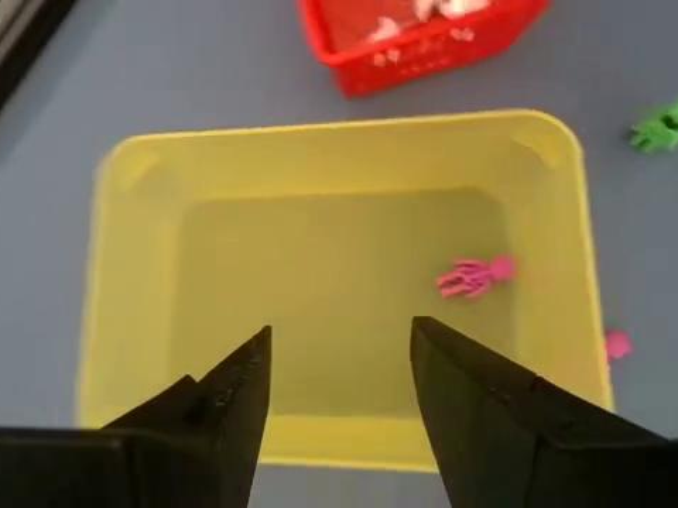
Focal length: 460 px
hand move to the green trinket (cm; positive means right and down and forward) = (15.6, -4.3, 11.1)
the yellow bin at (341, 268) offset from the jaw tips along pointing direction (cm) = 12.0
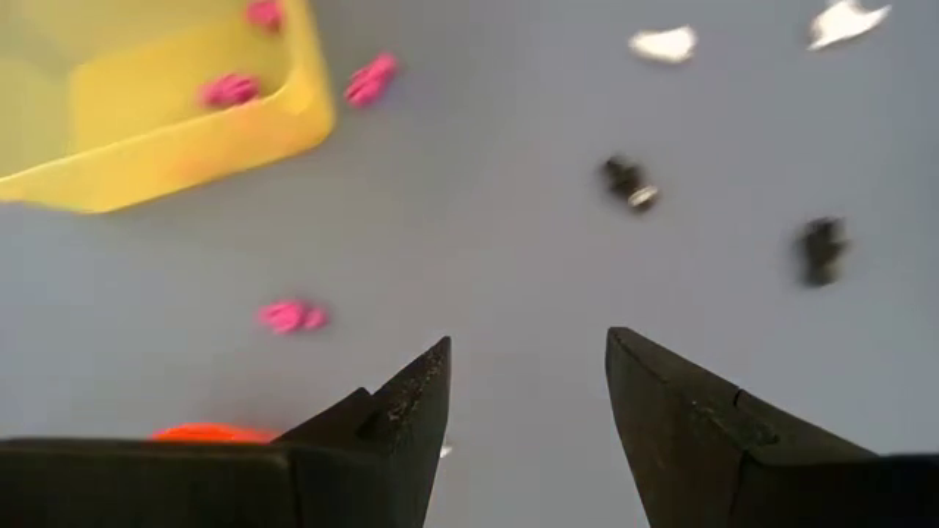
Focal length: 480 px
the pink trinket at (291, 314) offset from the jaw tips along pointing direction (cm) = 13.6
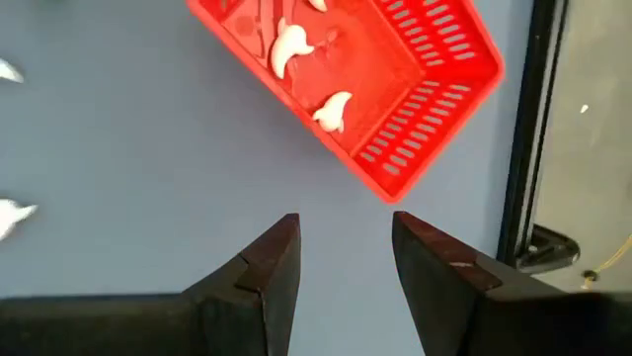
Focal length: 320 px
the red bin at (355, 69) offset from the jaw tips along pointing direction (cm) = 13.5
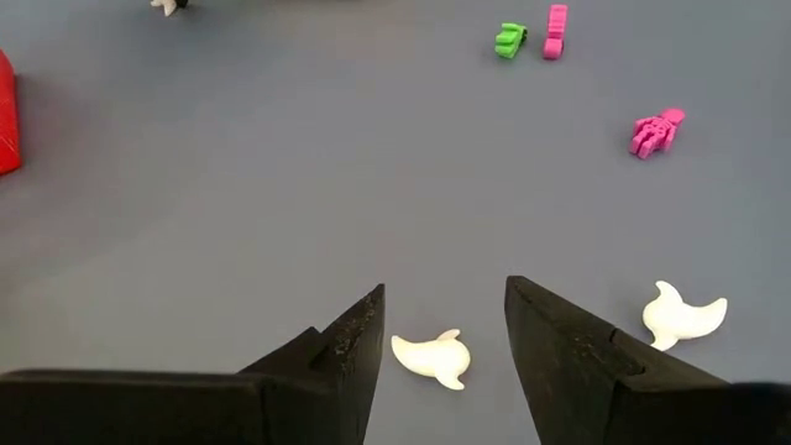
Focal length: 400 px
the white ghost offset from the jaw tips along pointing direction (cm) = 2.6
